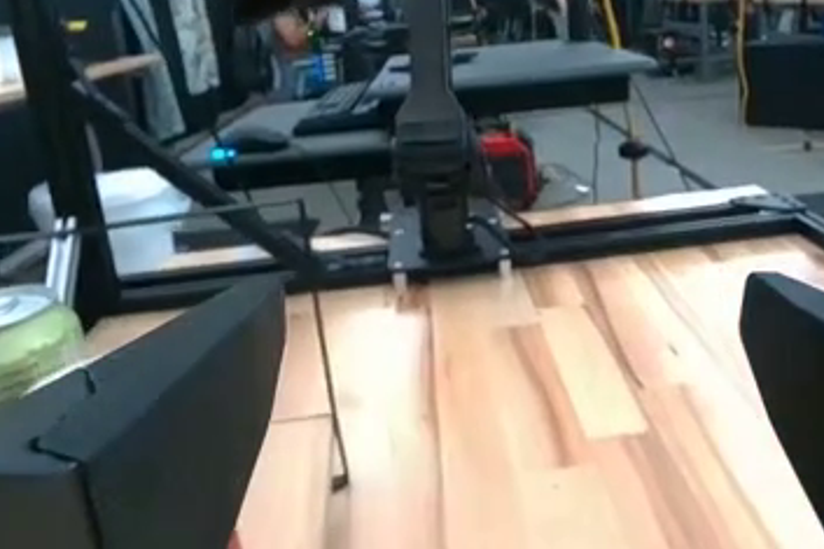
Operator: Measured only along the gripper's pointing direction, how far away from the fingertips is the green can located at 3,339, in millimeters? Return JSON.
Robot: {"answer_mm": 180}
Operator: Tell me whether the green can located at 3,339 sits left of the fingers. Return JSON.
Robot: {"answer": true}
